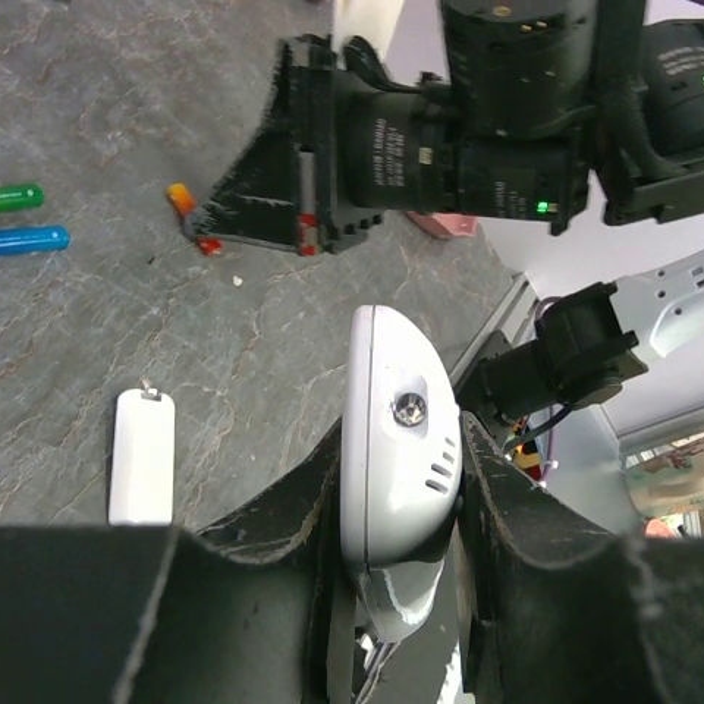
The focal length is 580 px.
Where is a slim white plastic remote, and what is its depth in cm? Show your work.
Pixel: (141, 462)
Edges: (113, 456), (173, 458)
Apparent span = √((173 − 113)² + (458 − 456)²) = 60 px
Physical span ≈ 2.5 cm
Distance from the camera = focal length × physical span / apparent span = 580 × 2.5 / 60 = 24.2 cm
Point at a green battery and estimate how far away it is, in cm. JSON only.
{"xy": [2, 198], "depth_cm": 23.8}
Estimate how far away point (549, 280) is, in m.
0.810
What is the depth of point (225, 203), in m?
0.305
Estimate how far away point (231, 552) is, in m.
0.067
